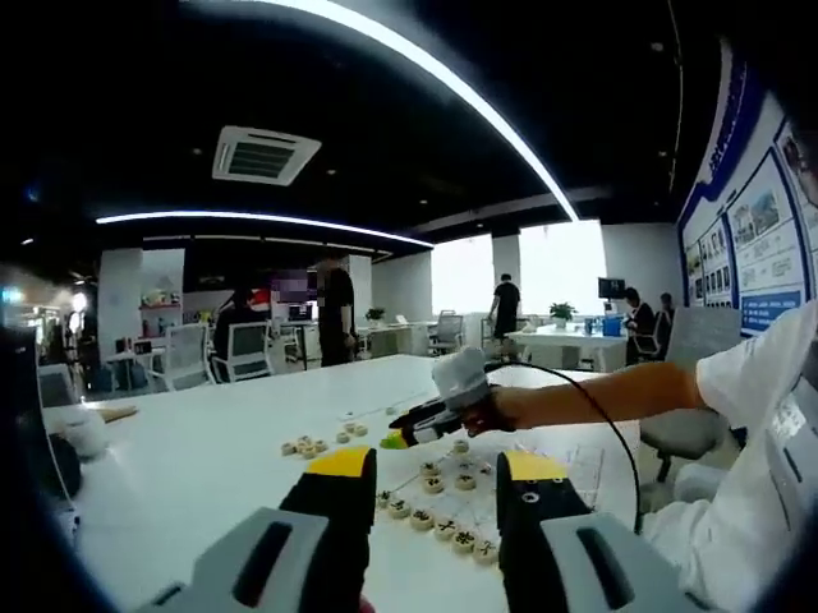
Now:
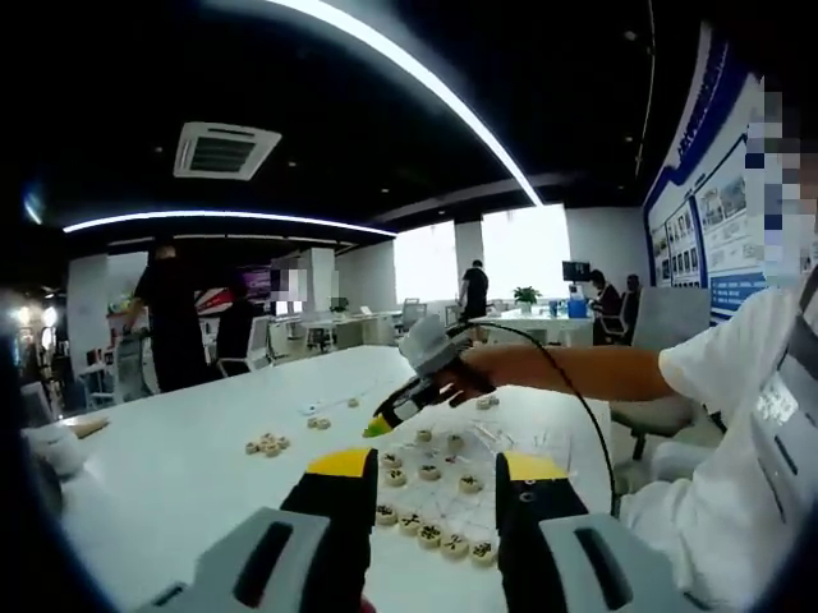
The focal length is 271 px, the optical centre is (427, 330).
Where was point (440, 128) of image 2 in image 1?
[478, 141]
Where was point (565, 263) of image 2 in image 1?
[601, 280]
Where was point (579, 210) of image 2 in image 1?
[615, 226]
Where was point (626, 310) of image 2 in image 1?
[660, 330]
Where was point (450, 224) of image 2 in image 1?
[488, 237]
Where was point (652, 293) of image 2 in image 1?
[685, 312]
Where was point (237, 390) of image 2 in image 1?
[270, 391]
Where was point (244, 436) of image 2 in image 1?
[280, 437]
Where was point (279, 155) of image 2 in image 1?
[318, 162]
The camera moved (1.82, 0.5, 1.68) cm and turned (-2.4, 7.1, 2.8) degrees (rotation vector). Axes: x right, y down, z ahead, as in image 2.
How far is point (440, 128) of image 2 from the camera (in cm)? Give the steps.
In image 1: (478, 141)
Lens distortion: too large to triangulate
Depth ~ 231.3 cm
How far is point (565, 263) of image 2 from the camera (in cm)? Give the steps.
In image 1: (601, 280)
Lens distortion: too large to triangulate
Depth ~ 404.7 cm
